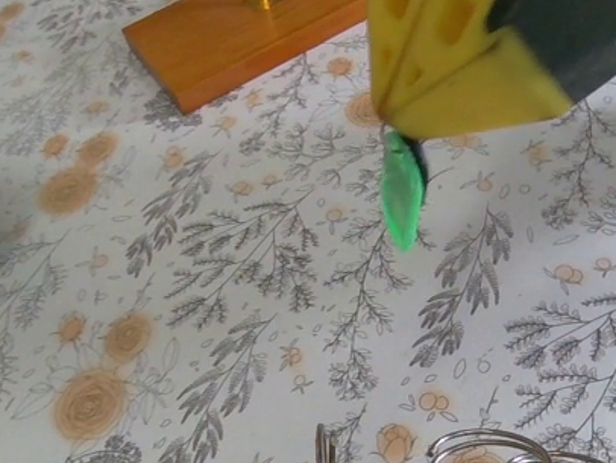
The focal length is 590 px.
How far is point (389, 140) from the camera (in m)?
0.15
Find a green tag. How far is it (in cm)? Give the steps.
Location: (404, 169)
Endpoints: (381, 190), (423, 193)
Span in pixels = sqrt((423 - 381)**2 + (193 - 190)**2) = 42 px
True span ~ 1.1 cm
Distance = focal length * true span / span in pixels = 590 * 1.1 / 42 = 15.5 cm
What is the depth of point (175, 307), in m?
0.34
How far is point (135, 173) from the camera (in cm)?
40.8
